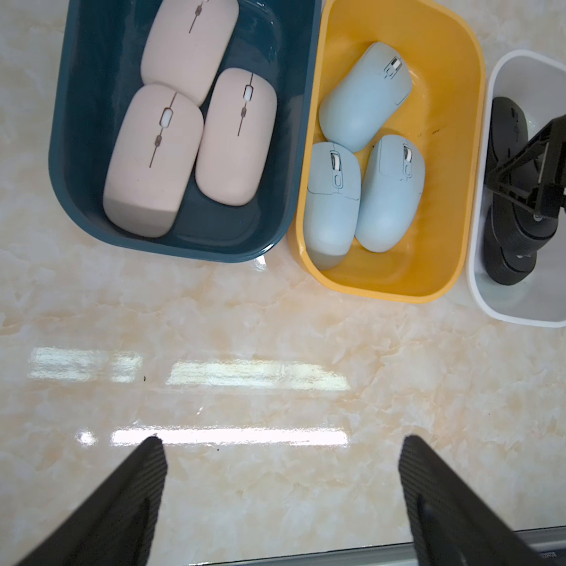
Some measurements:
Prompt: How far does the yellow box at 410,274 sit to either side of the jaws?
(1) right by 12.9 centimetres
(2) left by 12.9 centimetres
Response: 1

Prompt: how far from the blue bin at 218,232 are the gripper tips right now
(1) 22.1 centimetres
(2) 2.1 centimetres
(3) 10.2 centimetres
(4) 4.7 centimetres
Response: 1

Prompt: How far forward must the end effector still travel before its fingertips draw level with the yellow box at 410,274?
(1) 23.3 centimetres
(2) 10.7 centimetres
Response: 1

